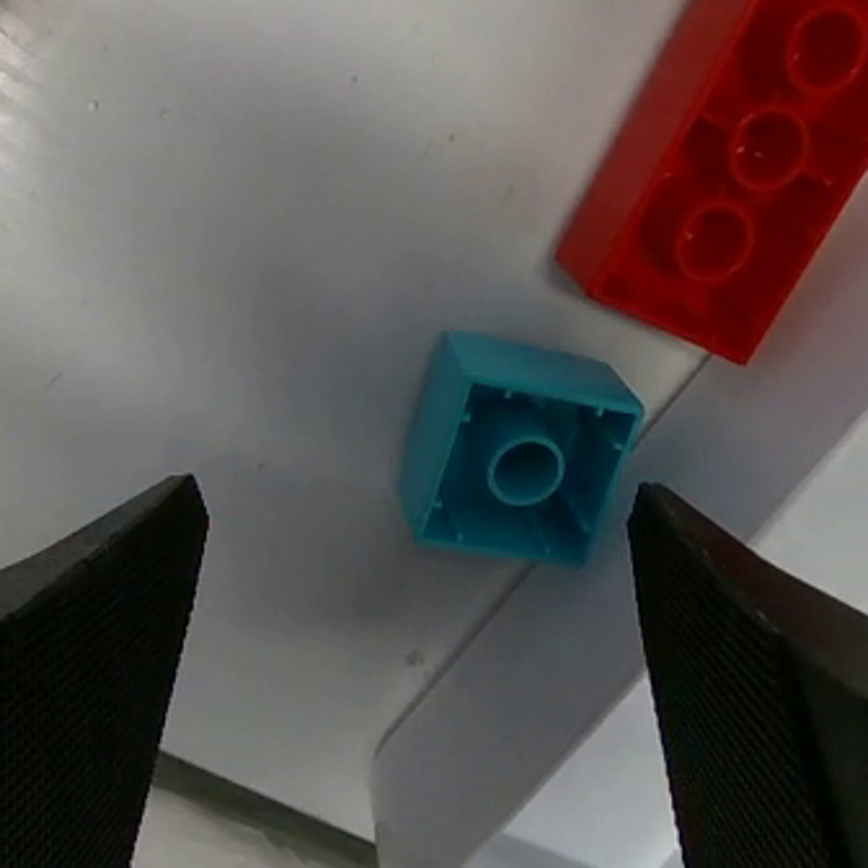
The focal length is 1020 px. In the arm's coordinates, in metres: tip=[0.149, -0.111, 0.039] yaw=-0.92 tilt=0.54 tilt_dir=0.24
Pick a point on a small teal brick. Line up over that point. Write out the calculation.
Small teal brick: pixel (525, 430)
Going straight down, the gripper lands at: (376, 411)
Offset right in the image ~ 0.021 m
Offset up in the image ~ 0.004 m
Image right, in the arm's axes = (cos(yaw), sin(yaw)) = (cos(-0.92), sin(-0.92)) = (0.606, -0.796)
Image up, in the arm's axes = (-sin(yaw), cos(yaw)) = (0.796, 0.606)
Move = offset right * image right + offset up * image up = 0.021 * (0.606, -0.796) + 0.004 * (0.796, 0.606) = (0.016, -0.014) m
New position = tip + move = (0.149, -0.111) + (0.016, -0.014) = (0.165, -0.125) m
Length of the move = sqrt(0.016**2 + (-0.014)**2) = 0.021 m
Lined up to begin with (within 0.02 m)? 0.021 >= 0.02, so no
